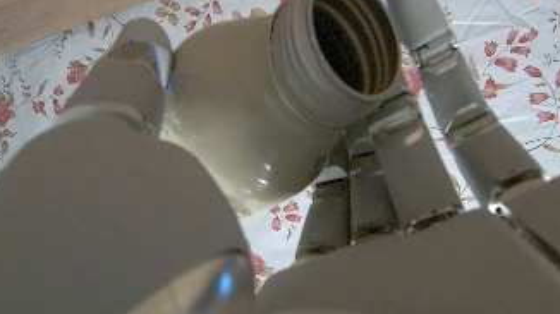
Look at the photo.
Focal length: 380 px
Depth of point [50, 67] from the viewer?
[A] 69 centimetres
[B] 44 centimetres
A
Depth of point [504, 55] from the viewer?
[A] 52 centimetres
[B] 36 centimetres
A
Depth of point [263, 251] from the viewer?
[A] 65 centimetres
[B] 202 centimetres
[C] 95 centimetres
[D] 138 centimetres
A
